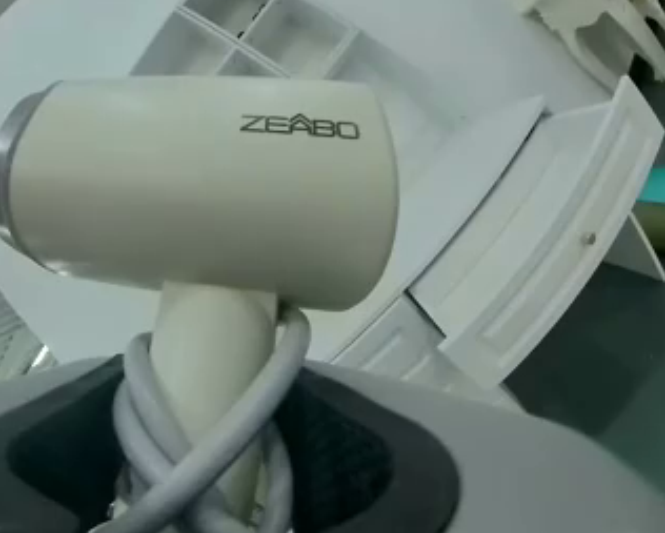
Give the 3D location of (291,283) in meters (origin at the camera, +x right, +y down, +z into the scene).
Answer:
(-0.012, 0.005, 0.098)

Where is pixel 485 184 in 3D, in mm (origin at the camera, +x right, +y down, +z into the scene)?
(371, -178, 774)

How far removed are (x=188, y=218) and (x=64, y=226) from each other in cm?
3.8

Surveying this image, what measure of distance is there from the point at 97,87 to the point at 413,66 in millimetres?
1178

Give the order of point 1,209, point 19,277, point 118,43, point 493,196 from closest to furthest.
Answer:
point 1,209
point 493,196
point 118,43
point 19,277

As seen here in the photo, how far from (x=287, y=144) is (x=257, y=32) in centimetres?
123.0

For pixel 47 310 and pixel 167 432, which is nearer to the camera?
pixel 167 432

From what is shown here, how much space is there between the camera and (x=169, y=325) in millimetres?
87

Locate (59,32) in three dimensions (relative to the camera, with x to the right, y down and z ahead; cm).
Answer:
(-135.7, -124.3, 95.0)

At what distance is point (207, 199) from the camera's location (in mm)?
75

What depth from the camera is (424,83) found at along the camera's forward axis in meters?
1.07

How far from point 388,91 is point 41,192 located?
4.532 feet

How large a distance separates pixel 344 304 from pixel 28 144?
0.373 ft

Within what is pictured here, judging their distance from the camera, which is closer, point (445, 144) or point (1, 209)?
point (1, 209)

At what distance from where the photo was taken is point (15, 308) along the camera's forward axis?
1369mm

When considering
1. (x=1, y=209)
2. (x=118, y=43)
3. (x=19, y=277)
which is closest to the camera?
(x=1, y=209)

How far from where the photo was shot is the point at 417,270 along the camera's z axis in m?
0.80

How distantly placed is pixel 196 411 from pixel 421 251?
2.624 ft

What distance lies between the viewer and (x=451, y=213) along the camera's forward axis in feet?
2.73

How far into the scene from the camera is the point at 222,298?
0.09 m

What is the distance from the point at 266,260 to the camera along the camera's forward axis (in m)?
0.09

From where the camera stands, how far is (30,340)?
2.54m
